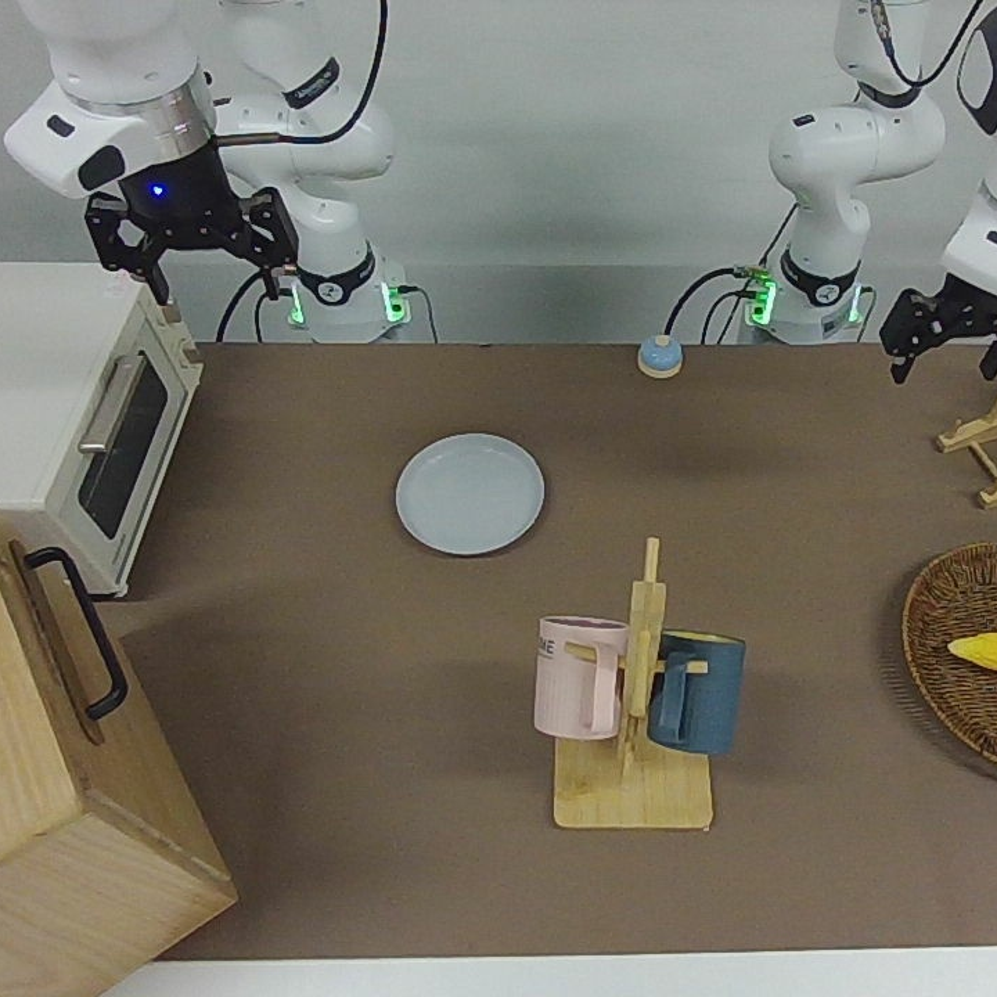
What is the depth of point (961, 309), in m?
0.76
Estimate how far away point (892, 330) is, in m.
0.80
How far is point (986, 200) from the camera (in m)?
0.67
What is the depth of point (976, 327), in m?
0.78
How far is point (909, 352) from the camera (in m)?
0.80
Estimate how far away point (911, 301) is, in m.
0.76
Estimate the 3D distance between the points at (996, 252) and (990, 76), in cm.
13.1
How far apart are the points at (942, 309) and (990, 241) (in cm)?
10.6
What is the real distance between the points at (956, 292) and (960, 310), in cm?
2.6
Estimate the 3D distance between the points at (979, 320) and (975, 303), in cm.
4.7
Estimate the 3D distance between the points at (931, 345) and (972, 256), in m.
0.14
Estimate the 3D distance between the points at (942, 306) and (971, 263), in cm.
10.4
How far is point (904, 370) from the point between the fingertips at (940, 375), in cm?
5.4
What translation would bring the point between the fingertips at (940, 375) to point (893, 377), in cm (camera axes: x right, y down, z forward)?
-5.3, 0.4, -1.5
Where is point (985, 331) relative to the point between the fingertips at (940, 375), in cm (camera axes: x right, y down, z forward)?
1.5, -3.2, -6.3
